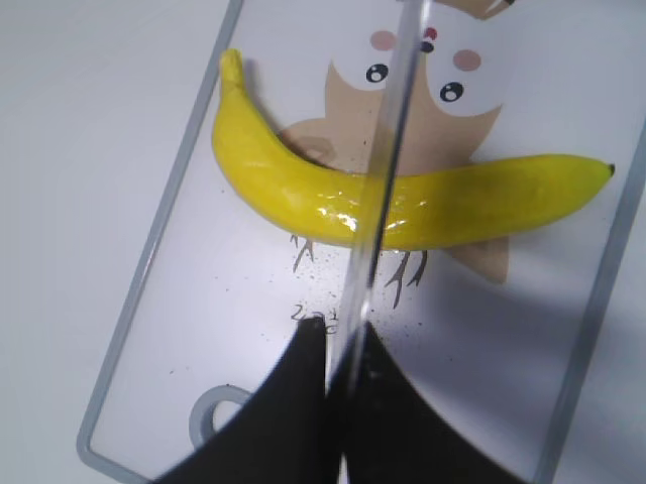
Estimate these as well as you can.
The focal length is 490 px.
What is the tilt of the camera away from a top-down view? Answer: 12°
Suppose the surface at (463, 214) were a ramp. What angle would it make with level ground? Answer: 5°
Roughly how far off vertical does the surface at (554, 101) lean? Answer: 88°
